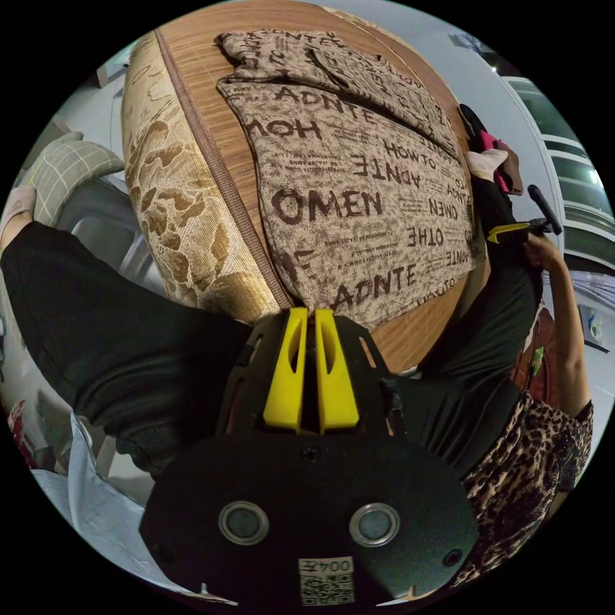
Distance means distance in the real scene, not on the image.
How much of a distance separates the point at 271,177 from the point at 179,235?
131 millimetres

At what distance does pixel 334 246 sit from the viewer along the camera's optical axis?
238 millimetres

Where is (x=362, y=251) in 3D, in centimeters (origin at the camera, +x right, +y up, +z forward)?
(8.2, 9.4, 26.3)

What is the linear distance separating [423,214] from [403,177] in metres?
0.095

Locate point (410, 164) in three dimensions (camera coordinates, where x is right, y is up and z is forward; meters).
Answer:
(0.225, 0.329, 0.283)

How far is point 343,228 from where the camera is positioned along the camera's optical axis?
24.1 cm

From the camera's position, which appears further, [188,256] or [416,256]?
[416,256]

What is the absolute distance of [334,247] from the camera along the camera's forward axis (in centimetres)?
23.8

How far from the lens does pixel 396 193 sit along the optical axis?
27.8 cm

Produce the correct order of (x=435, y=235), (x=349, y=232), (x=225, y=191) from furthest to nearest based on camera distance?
(x=435, y=235)
(x=349, y=232)
(x=225, y=191)

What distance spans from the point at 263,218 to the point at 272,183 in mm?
44

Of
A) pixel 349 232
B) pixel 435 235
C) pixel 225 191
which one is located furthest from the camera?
pixel 435 235

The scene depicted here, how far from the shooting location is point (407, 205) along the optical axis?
0.295m

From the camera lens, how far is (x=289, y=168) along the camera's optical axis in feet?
0.611

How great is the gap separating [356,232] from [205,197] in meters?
0.211

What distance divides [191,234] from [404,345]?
1.482ft

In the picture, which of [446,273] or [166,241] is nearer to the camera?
[166,241]

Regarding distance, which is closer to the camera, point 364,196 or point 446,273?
point 364,196

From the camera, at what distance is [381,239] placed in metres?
0.277

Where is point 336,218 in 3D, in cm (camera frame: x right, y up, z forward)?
(3.7, 13.2, 23.2)

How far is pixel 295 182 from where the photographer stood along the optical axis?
19.3cm

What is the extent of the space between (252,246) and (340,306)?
14.7 centimetres

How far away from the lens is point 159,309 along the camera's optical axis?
16.2 centimetres
